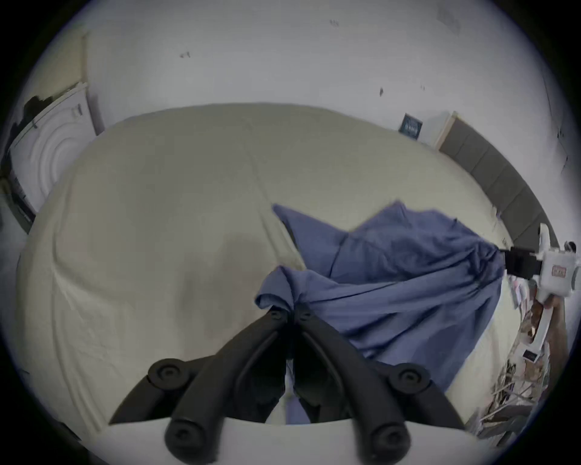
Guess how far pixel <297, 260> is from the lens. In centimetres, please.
~17.0 centimetres
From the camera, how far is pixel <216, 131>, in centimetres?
~33.1 centimetres
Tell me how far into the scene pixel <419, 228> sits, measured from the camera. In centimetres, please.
~22.5 centimetres
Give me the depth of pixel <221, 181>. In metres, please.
~0.221 metres
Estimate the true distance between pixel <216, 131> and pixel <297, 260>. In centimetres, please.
~35.8 centimetres
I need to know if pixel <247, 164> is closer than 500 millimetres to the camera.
yes
